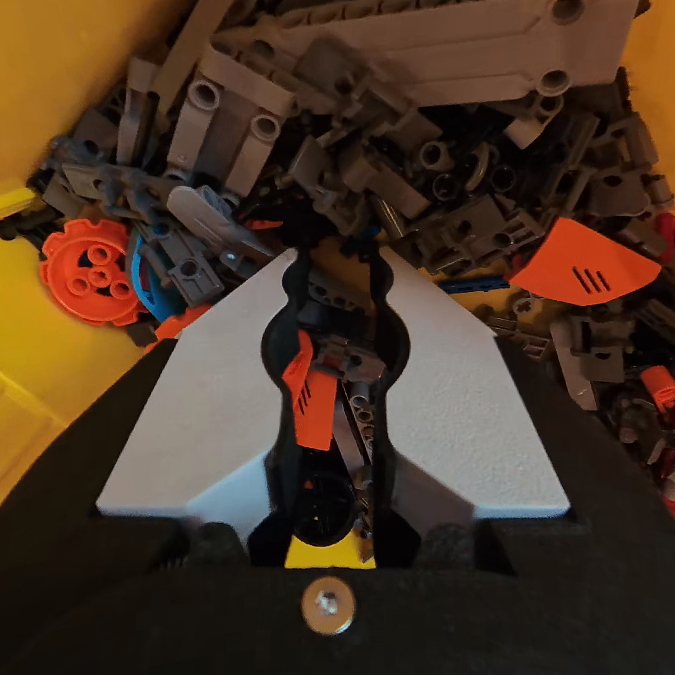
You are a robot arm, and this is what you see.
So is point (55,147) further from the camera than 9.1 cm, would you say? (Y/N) Y
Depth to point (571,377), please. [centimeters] Approximately 16.0 cm
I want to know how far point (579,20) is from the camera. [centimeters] Approximately 8.1 cm
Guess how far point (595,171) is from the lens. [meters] Approximately 0.114 m
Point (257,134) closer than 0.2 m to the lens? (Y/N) Y
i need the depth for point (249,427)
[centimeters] Approximately 7.8 cm
